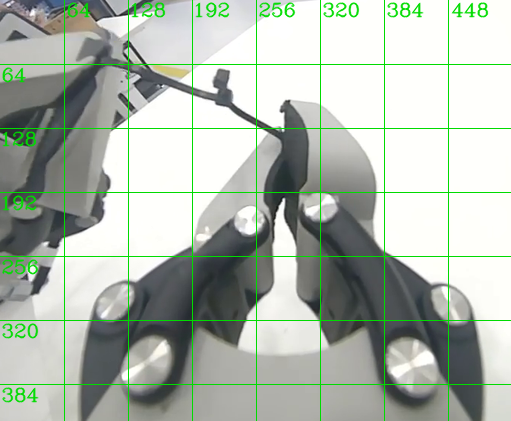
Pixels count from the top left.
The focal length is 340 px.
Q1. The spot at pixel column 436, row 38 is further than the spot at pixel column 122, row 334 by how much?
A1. 24.4cm.

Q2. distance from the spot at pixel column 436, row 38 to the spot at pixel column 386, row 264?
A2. 36.2cm.

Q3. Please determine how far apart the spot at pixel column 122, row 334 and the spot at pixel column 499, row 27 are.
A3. 40.0cm.

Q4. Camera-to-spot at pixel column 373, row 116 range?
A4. 30.6cm.

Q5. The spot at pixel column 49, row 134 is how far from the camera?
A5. 10.0cm.

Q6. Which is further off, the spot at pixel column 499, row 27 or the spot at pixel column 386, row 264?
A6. The spot at pixel column 499, row 27.

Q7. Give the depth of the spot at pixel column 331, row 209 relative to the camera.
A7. 8.5cm.

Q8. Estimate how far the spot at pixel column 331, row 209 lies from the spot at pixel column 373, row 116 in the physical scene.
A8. 25.7cm.

